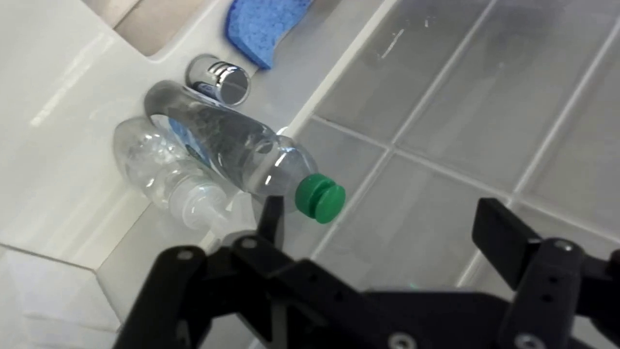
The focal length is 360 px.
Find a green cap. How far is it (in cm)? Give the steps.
Pixel: (319, 194)
Edge pixels: (299, 184), (340, 210)
Span in pixels = sqrt((340 - 299)^2 + (210 - 184)^2) = 49 px
Real span: about 3.4 cm
Distance from the camera = focal length * real span / span in pixels = 360 * 3.4 / 49 = 25.0 cm
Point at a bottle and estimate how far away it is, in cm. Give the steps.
Pixel: (259, 159)
Edge pixels: (227, 178), (261, 123)
Span in pixels = sqrt((261 - 227)^2 + (178 - 123)^2) = 65 px
Real span: about 4.8 cm
Distance from the camera = focal length * real span / span in pixels = 360 * 4.8 / 65 = 26.6 cm
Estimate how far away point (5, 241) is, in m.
0.309
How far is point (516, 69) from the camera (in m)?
0.289
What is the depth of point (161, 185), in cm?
29.7
